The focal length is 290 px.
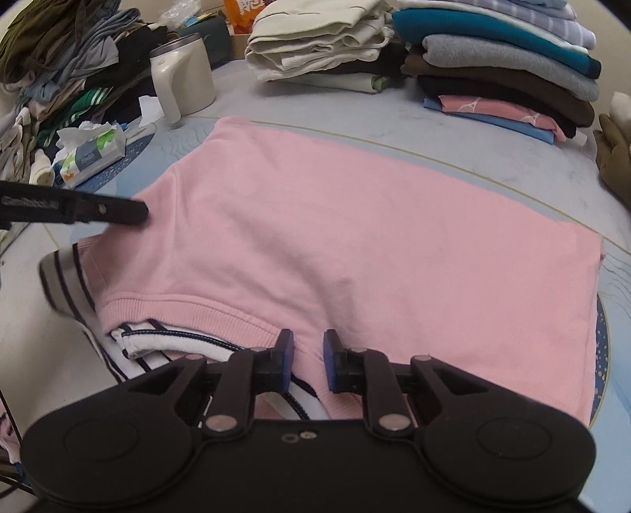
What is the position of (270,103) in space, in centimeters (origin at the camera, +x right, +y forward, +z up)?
(-5.6, 39.1, 25.0)

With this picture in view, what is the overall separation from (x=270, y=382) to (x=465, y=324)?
98mm

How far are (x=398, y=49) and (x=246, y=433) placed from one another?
1.544 feet

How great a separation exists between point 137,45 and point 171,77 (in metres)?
0.215

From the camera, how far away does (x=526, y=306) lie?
127 millimetres

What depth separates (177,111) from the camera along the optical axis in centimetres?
37.1

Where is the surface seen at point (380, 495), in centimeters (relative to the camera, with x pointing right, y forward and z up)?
(1.2, 3.8, -3.8)

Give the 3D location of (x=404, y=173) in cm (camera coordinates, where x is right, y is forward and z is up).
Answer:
(6.9, 19.6, 7.0)

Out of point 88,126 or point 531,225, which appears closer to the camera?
point 531,225

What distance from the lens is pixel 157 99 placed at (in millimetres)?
472

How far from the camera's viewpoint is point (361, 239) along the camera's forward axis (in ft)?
0.522

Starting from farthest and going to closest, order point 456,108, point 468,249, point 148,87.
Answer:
point 148,87 > point 456,108 > point 468,249

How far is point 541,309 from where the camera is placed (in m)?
0.123

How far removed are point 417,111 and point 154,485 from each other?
1.407ft

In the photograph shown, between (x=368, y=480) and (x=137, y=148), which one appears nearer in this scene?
(x=368, y=480)

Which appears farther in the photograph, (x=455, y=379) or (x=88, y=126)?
(x=88, y=126)

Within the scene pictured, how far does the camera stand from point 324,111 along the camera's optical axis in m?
0.354

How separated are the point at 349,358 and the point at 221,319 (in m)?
0.083

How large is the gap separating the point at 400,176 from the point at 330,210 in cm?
6.3

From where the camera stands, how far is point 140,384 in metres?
0.068

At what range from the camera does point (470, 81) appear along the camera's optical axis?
0.276 m

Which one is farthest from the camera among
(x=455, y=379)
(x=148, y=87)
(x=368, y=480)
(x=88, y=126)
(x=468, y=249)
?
(x=148, y=87)

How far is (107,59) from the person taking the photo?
34.8 centimetres
